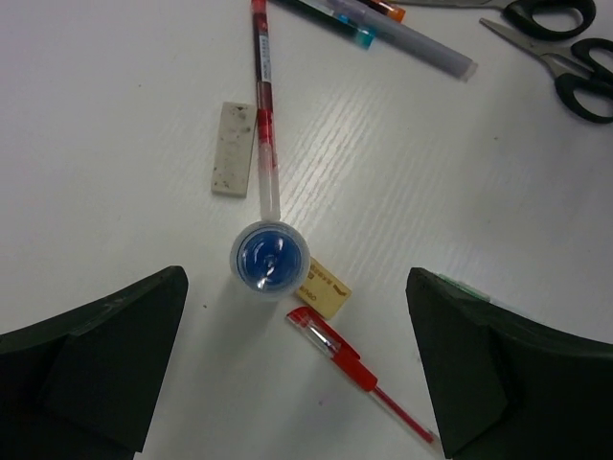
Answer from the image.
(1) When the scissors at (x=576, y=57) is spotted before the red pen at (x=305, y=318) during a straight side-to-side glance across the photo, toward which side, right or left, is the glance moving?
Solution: left
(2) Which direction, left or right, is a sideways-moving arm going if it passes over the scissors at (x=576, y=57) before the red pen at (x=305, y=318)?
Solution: left
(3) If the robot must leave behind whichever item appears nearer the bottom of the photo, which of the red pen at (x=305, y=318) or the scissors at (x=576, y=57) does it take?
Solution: the scissors
